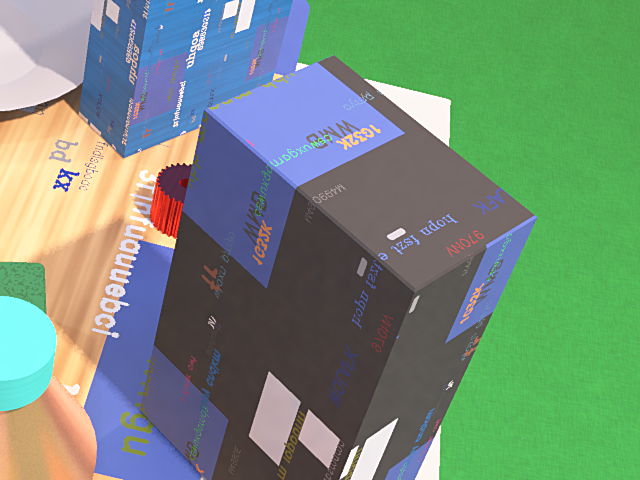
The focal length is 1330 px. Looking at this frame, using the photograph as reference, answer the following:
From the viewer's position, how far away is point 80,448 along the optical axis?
0.388m

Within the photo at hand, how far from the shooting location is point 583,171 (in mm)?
1779

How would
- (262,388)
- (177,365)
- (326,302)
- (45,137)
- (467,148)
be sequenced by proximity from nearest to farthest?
(326,302) < (262,388) < (177,365) < (45,137) < (467,148)

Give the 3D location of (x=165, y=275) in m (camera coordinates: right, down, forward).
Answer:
(-0.071, 0.016, 0.612)

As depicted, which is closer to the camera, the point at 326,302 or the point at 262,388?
the point at 326,302

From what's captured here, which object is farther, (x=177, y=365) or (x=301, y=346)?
(x=177, y=365)

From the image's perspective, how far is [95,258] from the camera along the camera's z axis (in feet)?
2.000

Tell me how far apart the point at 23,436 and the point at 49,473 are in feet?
0.051

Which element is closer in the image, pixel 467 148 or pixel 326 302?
pixel 326 302

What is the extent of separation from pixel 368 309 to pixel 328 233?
0.027 m

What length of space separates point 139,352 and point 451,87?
132.4 cm

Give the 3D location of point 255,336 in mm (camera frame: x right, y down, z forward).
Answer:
(-23, 34, 473)

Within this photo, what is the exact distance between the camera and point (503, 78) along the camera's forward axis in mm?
1892

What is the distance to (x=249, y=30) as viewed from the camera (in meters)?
0.666

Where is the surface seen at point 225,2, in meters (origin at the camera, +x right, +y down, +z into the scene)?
(-0.045, -0.113, 0.637)

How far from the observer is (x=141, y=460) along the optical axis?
1.759 ft

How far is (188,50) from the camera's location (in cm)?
64.1

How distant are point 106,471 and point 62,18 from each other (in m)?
0.286

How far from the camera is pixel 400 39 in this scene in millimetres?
1904

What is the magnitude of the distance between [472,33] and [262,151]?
5.141ft

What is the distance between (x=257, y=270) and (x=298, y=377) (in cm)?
4.0

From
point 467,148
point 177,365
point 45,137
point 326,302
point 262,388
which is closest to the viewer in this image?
point 326,302

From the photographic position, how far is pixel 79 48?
0.696m
